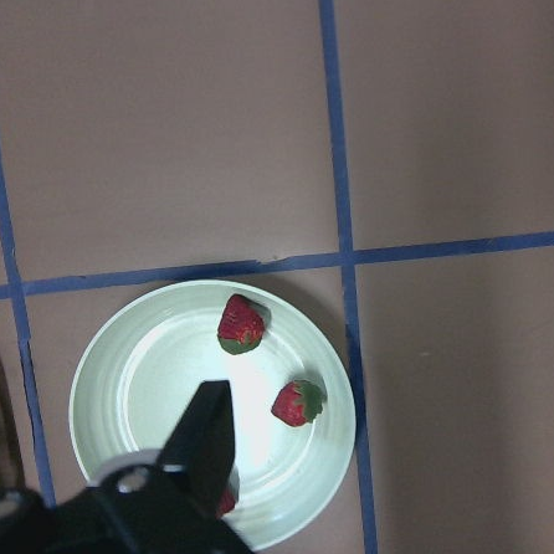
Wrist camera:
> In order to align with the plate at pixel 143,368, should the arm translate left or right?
Left
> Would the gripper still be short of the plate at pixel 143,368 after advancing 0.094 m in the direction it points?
Yes
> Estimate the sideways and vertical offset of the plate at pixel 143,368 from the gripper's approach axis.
0.171 m to the left, 0.090 m down
